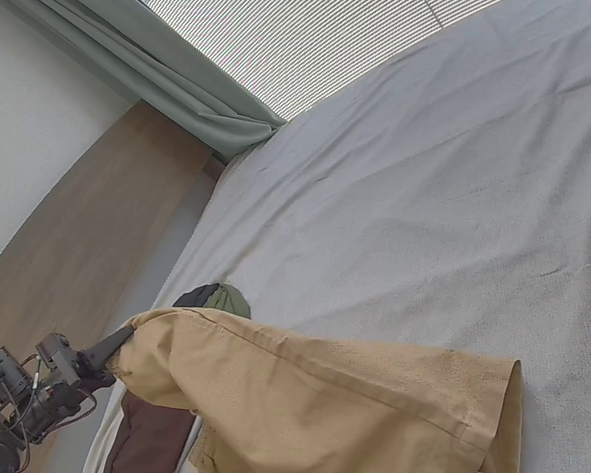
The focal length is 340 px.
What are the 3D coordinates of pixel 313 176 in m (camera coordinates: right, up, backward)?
(0.040, 0.136, -0.775)

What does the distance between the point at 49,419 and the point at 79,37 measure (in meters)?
1.370

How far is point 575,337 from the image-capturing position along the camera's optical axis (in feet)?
0.687

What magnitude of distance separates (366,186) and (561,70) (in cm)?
38.0

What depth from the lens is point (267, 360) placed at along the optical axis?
0.294 meters

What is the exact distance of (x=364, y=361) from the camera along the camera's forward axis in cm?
24.0

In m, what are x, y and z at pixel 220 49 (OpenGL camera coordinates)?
(-0.286, 0.721, -1.250)

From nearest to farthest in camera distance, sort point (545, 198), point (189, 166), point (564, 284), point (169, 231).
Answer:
point (564, 284)
point (545, 198)
point (169, 231)
point (189, 166)

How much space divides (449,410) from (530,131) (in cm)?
39.4

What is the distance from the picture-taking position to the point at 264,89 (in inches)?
52.97

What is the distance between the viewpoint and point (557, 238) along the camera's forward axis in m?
0.276

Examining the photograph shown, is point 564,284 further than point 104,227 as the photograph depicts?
No

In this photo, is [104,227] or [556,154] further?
[104,227]

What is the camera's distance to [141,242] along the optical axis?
3.779 feet

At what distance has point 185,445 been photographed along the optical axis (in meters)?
0.462

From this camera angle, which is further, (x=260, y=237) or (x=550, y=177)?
(x=260, y=237)

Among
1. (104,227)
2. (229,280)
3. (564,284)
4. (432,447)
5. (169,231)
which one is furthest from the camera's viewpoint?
(169,231)

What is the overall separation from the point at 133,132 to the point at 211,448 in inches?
49.11

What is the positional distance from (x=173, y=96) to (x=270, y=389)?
128.6cm

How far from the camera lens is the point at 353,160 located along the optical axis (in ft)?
2.287

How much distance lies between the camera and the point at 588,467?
143mm

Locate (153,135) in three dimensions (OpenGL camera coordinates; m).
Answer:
(-0.575, 0.426, -1.346)

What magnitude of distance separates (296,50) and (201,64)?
1.141ft
